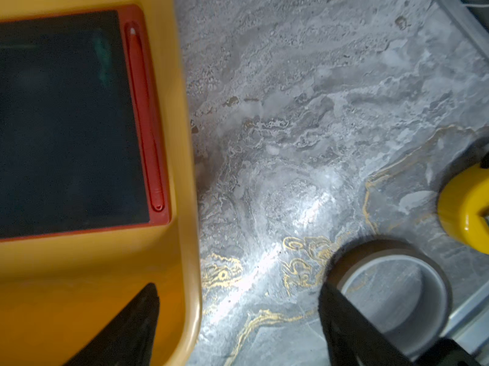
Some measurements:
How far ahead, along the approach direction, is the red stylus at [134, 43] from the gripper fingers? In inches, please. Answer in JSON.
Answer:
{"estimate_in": 4.1}
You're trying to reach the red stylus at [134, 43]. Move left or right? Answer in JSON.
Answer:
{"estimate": "left"}
